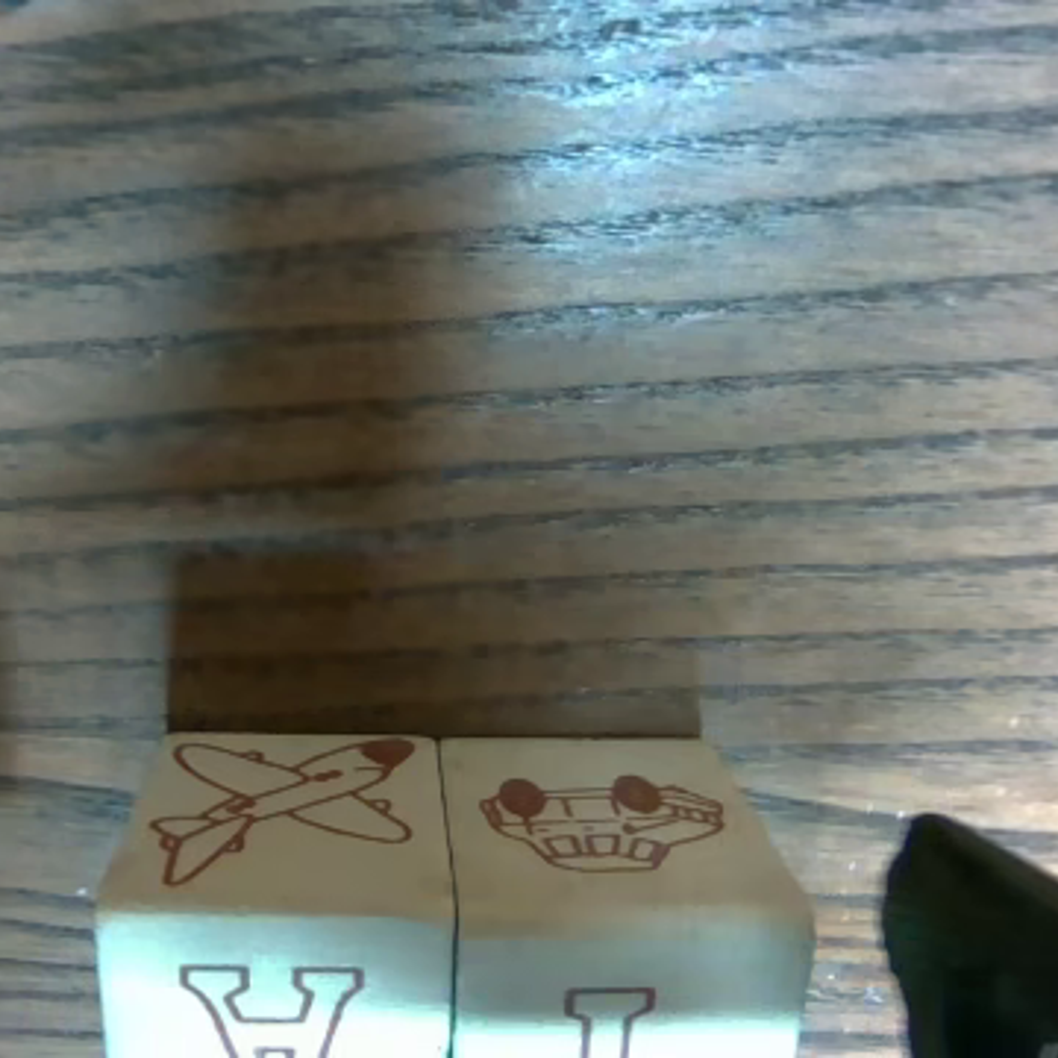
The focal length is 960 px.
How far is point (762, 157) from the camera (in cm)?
9.0
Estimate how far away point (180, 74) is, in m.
0.087
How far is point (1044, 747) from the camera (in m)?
0.109
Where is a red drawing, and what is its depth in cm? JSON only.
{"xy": [592, 827], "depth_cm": 9.0}
